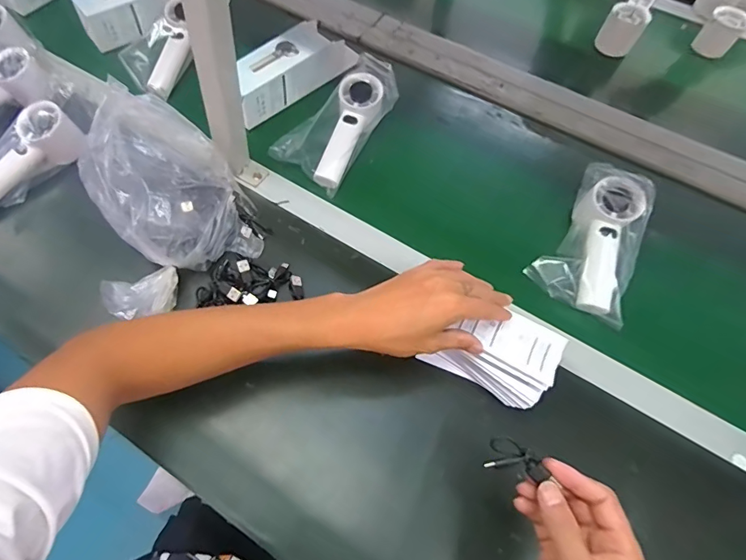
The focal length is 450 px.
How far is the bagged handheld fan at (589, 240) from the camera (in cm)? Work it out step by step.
Opposite edges: (635, 173), (569, 306)
Actual span ≈ 17.0 cm
Span in pixels = √((635 − 569)² + (306 − 173)²) = 148 px
Distance = focal length × actual span / span in pixels = 450 × 17.0 / 148 = 51.7 cm
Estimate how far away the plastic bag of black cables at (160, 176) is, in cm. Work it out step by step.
Opposite edges: (120, 83), (248, 257)
Actual span ≈ 23.7 cm
Span in pixels = √((248 − 120)² + (257 − 83)²) = 216 px
Distance = focal length × actual span / span in pixels = 450 × 23.7 / 216 = 49.4 cm
